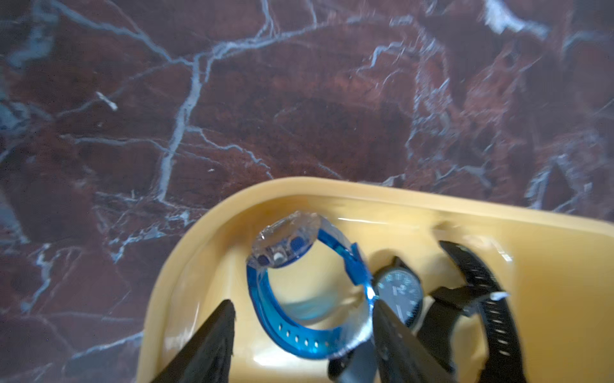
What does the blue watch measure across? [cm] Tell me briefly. It's about 6.2 cm across.
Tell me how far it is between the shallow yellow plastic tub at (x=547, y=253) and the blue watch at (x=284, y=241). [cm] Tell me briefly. 18.4 cm
